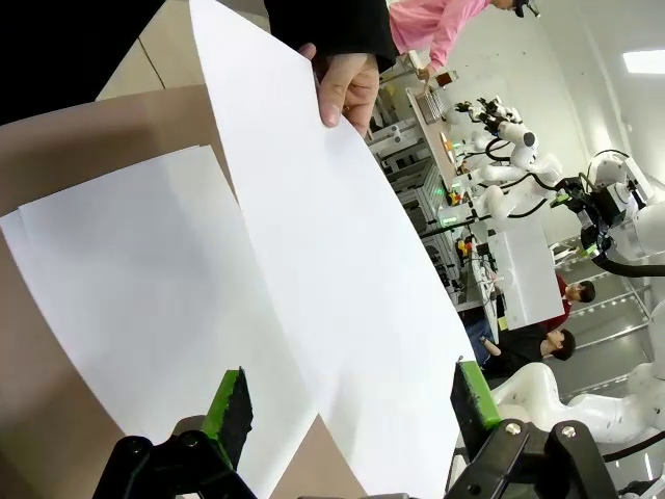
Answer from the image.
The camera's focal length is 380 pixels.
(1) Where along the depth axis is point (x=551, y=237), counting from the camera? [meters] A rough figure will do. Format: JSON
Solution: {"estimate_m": 4.68}
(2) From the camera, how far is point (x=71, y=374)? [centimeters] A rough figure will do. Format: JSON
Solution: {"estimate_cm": 18}
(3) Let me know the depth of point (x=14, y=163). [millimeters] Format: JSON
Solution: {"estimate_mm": 176}
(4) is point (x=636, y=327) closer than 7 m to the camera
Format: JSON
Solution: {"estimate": true}
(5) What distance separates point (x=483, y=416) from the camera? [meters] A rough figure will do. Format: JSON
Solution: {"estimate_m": 0.10}
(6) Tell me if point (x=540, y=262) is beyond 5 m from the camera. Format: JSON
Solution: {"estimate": false}
